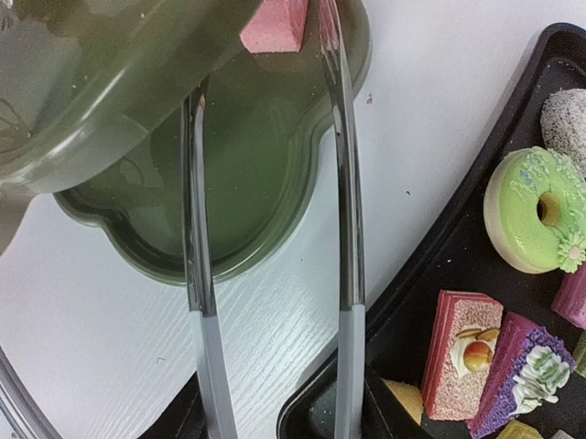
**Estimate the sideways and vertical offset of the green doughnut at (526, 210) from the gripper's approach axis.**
You'd move 11.9 centimetres to the right and 3.7 centimetres up.

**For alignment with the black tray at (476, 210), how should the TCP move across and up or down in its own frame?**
In the end effector's frame, pointing the fingers straight at the black tray at (476, 210) calls for a shift of 11.0 centimetres to the right and 2.3 centimetres up.

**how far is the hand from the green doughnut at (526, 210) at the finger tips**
It's 13.5 centimetres.

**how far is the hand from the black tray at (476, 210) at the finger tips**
It's 13.9 centimetres.

